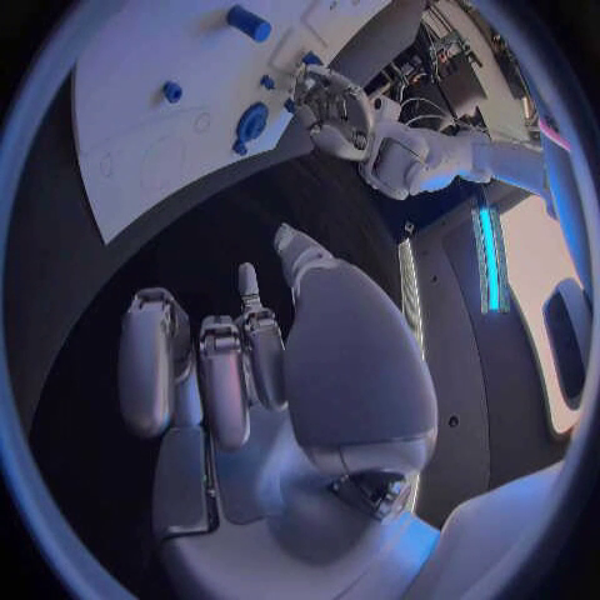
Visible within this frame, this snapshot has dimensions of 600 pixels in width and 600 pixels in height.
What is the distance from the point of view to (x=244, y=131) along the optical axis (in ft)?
0.687

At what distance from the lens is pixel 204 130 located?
155 mm
